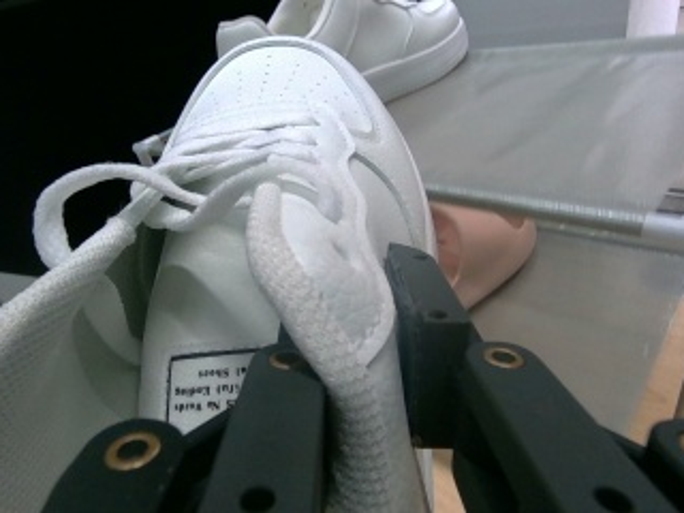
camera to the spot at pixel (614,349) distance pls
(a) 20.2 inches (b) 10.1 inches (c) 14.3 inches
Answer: c
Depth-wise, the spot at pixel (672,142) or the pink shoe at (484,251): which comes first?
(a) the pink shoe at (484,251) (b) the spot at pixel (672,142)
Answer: b
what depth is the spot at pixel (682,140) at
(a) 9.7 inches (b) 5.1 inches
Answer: a
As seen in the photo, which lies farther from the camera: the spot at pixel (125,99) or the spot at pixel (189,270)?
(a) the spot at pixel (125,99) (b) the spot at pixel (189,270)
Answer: a
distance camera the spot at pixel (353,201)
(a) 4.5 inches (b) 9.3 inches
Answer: a
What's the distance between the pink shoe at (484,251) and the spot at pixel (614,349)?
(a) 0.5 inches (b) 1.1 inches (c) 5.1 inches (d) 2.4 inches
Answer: c
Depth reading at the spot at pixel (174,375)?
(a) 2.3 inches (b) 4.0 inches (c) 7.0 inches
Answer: b
